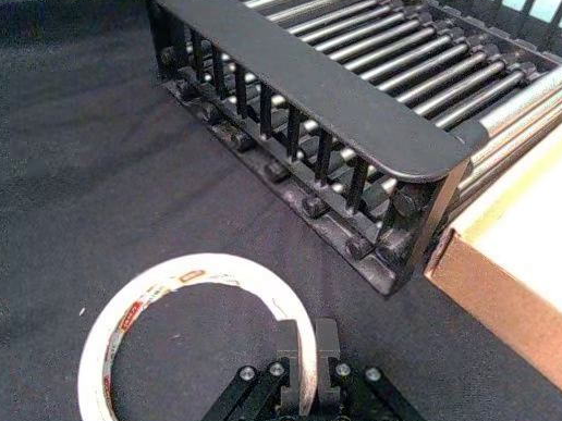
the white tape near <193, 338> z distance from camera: 7 inches.
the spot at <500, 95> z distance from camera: 11 inches.
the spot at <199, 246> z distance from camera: 9 inches.
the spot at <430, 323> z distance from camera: 8 inches.
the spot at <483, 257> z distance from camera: 7 inches.
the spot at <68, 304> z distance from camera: 8 inches.
